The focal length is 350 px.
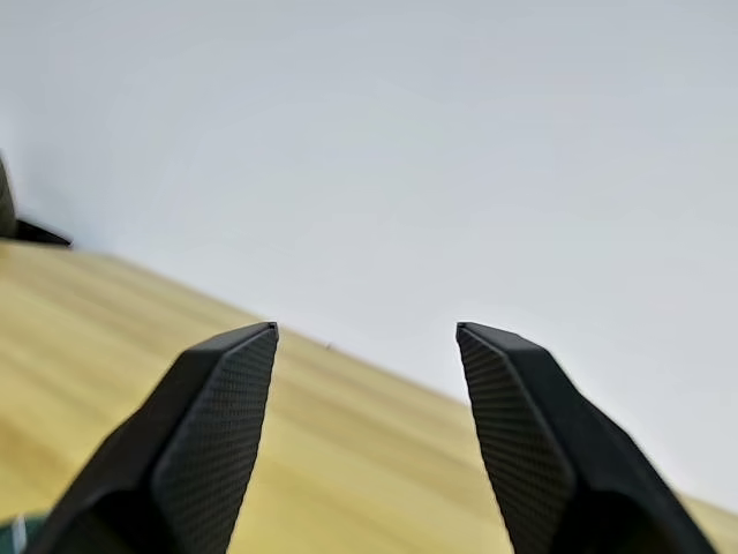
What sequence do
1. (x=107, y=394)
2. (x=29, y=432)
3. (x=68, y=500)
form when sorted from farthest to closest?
(x=107, y=394) > (x=29, y=432) > (x=68, y=500)

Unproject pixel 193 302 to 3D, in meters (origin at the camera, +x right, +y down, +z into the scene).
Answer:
(-0.405, 0.009, 0.804)

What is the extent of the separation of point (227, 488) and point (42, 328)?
23.03 inches

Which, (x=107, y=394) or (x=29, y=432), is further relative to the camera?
(x=107, y=394)

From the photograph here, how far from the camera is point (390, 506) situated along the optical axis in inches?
14.28

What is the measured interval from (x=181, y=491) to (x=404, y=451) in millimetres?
461

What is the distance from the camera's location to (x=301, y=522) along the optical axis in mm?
306

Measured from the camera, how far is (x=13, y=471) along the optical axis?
25.8 centimetres

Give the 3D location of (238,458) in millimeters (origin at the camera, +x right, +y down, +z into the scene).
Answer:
(-29, 36, 78)

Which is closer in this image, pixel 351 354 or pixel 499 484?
pixel 499 484

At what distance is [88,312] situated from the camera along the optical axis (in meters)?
0.581

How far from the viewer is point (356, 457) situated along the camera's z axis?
1.396ft

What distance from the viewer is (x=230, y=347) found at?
2.92 inches

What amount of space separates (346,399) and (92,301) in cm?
49.1

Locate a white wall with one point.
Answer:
(370,139)

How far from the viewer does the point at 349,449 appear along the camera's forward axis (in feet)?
1.436

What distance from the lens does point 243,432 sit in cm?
8.2
